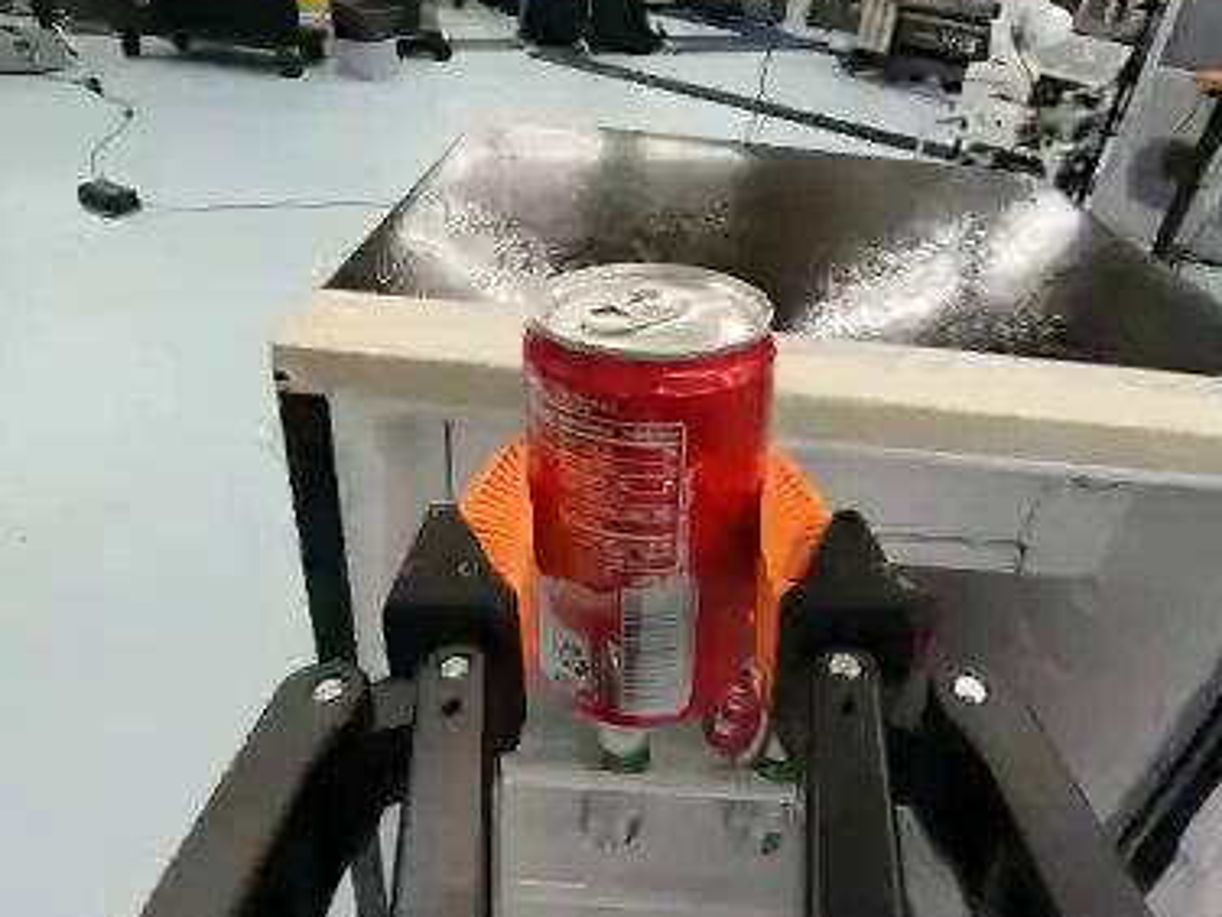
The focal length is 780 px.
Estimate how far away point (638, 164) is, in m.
0.553
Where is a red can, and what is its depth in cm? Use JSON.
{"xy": [648, 362], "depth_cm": 15.2}
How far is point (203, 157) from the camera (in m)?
2.920
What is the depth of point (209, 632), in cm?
109.3
